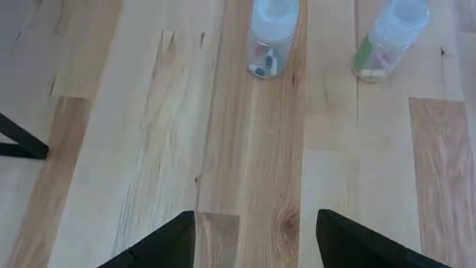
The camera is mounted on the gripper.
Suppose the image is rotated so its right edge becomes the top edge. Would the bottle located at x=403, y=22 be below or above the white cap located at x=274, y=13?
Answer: above
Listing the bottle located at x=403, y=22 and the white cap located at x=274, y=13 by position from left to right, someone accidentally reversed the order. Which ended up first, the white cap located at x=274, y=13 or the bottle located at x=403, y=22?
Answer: the bottle
